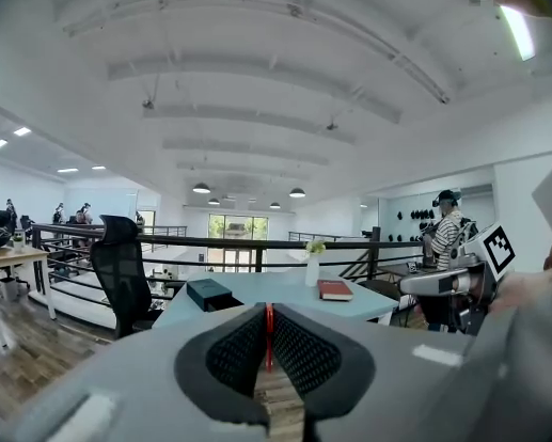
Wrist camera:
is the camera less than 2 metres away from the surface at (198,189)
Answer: No.
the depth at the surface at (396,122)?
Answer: 2.83 metres.
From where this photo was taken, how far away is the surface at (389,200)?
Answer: 5.18 metres.
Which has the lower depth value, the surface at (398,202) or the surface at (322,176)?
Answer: The surface at (398,202).
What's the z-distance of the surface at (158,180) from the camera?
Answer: 4.37 metres.
